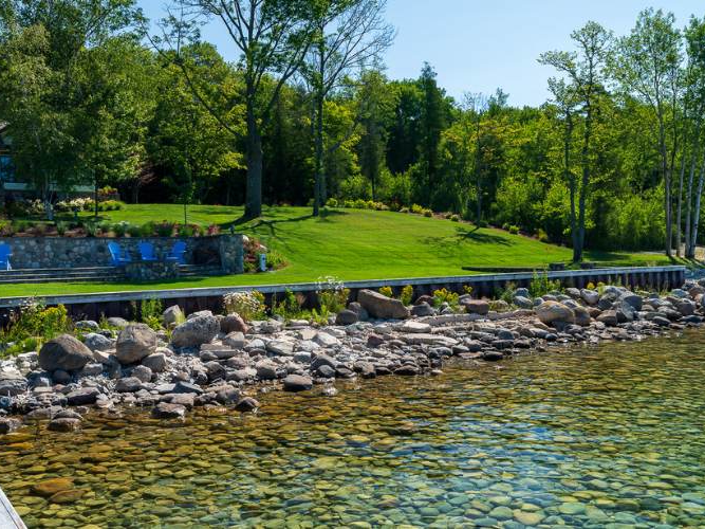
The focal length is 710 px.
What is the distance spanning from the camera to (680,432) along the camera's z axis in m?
8.95

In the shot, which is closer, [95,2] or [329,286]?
[329,286]

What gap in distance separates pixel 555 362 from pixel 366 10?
30.3m

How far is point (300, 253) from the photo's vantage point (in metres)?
28.5

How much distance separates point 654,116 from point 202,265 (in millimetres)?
27716

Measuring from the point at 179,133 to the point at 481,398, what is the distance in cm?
2443

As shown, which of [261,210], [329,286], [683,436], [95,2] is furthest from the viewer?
[261,210]

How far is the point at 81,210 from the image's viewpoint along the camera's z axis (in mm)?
34722

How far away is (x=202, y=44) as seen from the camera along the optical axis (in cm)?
4073

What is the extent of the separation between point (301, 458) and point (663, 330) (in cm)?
1324

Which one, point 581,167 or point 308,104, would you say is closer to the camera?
point 581,167

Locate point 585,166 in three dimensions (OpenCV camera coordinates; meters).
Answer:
(10.73, -4.51, 32.49)

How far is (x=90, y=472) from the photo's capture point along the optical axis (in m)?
7.64

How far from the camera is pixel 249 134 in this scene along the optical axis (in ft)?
117

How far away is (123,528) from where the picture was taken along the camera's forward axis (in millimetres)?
6277

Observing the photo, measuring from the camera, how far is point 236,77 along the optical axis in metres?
41.3

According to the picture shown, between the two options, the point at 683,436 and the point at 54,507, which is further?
the point at 683,436

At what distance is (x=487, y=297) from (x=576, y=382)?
27.8 feet

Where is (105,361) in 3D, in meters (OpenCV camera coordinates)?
(-4.01, 1.57, 11.59)

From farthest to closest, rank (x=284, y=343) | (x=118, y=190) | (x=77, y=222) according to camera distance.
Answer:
1. (x=118, y=190)
2. (x=77, y=222)
3. (x=284, y=343)

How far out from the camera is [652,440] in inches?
338

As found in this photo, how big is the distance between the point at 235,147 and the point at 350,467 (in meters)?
40.7

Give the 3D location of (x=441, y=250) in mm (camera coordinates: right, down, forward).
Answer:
(4240, -679, 33739)
